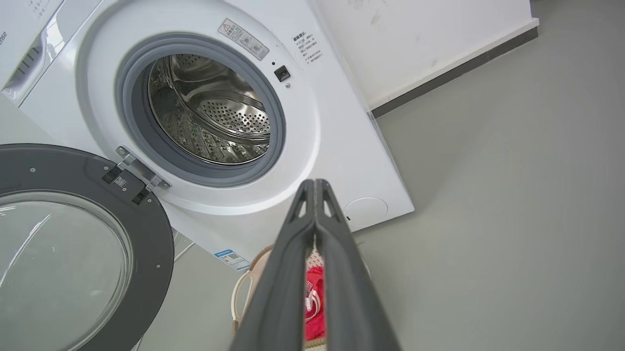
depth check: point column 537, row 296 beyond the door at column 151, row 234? No.
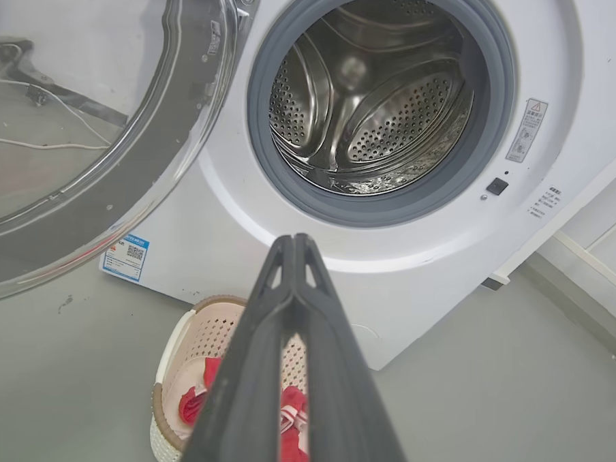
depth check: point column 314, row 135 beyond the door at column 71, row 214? Yes.
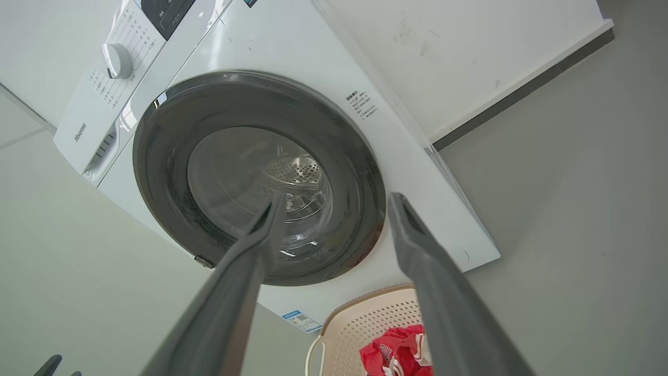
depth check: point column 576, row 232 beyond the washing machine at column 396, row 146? Yes.
